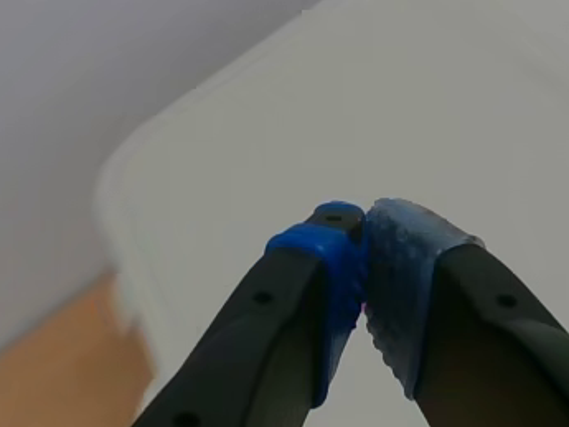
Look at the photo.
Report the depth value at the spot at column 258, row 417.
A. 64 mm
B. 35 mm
A.
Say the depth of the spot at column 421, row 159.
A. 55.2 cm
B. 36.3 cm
B.
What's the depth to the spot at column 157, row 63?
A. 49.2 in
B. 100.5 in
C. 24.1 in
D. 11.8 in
C.
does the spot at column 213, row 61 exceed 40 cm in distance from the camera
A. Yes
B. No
A.
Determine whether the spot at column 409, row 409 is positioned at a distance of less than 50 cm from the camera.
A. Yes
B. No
A.
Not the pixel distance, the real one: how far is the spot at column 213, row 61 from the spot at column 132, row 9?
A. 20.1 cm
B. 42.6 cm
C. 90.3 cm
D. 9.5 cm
D.
